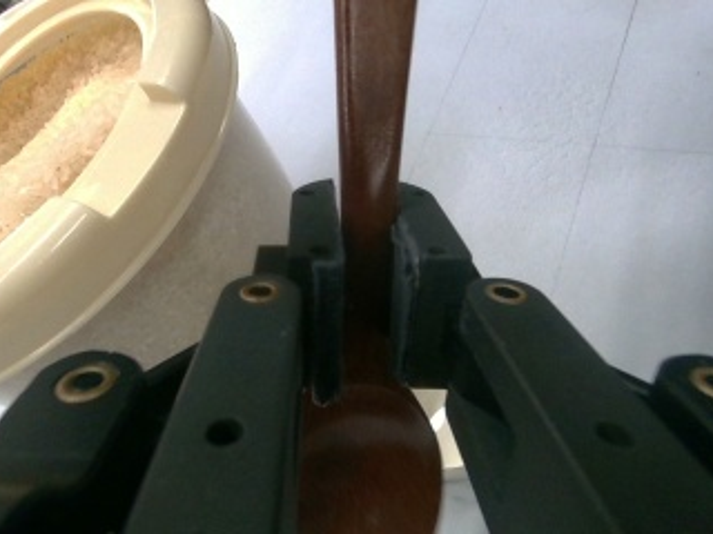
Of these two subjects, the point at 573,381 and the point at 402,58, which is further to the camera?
the point at 402,58

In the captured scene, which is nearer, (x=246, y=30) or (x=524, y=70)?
(x=524, y=70)

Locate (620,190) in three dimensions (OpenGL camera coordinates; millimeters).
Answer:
(128, 38, -245)

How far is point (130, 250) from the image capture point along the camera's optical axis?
133 mm

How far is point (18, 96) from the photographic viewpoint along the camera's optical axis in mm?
227

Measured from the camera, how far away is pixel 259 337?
0.070 meters

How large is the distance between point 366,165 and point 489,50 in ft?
0.899

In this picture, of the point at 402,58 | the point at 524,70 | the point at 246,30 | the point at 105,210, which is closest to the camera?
the point at 402,58

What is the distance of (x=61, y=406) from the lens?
59 millimetres

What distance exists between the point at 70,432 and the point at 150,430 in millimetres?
14

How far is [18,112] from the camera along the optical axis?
231 mm

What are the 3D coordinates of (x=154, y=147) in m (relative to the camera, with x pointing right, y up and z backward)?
(-0.058, 0.034, -0.135)

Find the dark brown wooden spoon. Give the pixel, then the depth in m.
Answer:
(368, 167), 0.094 m

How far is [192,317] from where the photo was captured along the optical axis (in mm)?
178

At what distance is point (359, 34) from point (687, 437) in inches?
2.99

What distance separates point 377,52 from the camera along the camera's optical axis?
8.3 cm

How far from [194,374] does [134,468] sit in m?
0.015

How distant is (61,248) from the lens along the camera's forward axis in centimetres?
12.3
